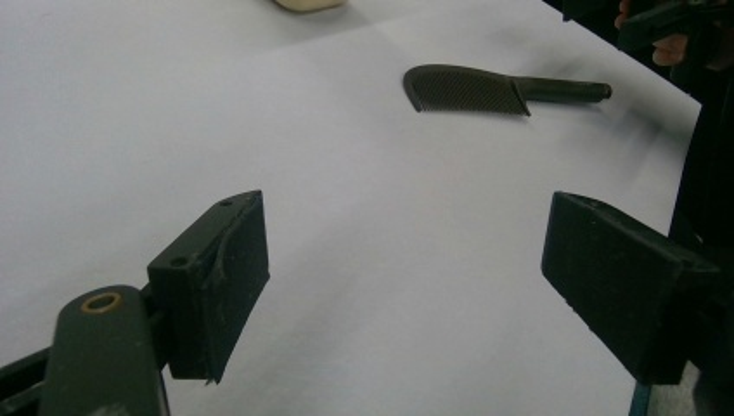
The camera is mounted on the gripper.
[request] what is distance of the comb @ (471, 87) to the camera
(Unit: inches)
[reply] The camera is 11.9 inches from the comb @ (471, 87).
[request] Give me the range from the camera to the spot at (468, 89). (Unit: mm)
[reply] Roughly 301 millimetres.
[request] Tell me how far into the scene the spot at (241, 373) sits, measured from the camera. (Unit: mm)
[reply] That's 139 millimetres.
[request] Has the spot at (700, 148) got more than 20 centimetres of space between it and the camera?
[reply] yes
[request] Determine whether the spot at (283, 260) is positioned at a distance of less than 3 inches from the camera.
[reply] no
